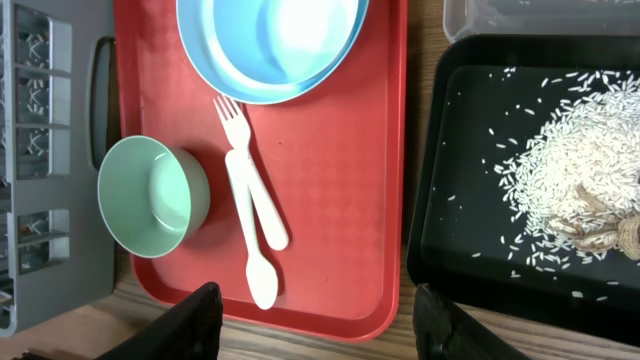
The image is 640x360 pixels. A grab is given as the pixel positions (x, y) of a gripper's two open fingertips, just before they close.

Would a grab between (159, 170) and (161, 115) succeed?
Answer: Yes

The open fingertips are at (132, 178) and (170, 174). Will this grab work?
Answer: No

